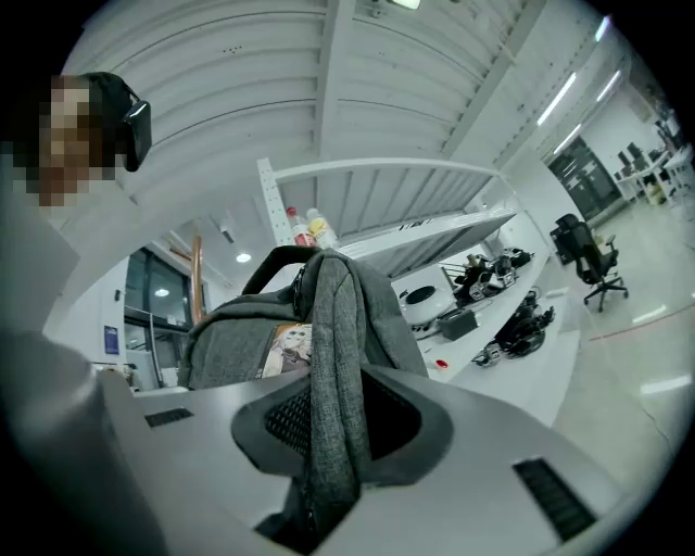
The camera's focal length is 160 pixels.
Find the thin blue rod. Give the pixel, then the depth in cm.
There isn't a thin blue rod in this view.
Depth of the bag at (331, 403) from the viewer? I need it in cm. Use a full sentence.
From the lens, the bag at (331, 403) is about 7.3 centimetres away.
